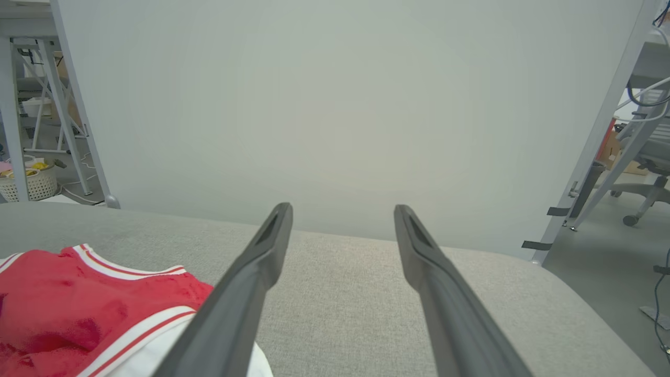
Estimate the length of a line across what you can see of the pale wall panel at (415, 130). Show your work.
Actual size ≈ 114.4 cm
Opposite edges: (92, 130), (590, 130)
Size in the image = 590 − 92 = 498 px
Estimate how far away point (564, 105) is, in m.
0.460
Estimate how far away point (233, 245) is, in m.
0.381
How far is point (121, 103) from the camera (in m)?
0.616
